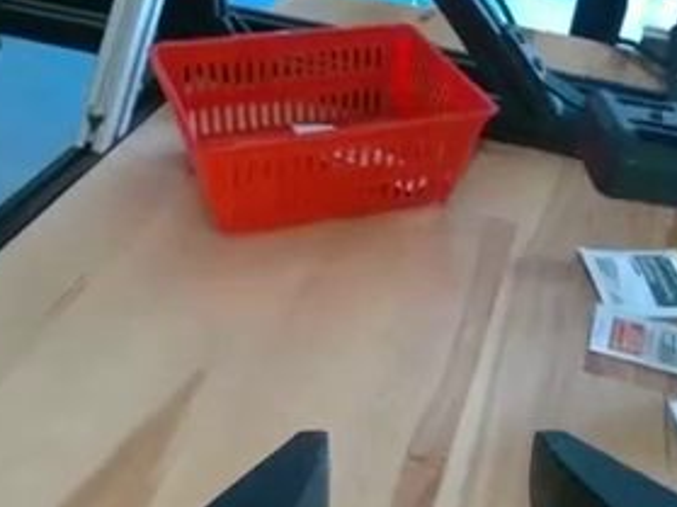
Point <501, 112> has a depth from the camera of 483 millimeters.
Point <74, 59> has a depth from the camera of 2522 millimeters.
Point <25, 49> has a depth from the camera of 2569 millimeters.
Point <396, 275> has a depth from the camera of 379 millimeters.
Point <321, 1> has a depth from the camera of 650 millimeters.
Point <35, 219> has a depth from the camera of 401 millimeters.
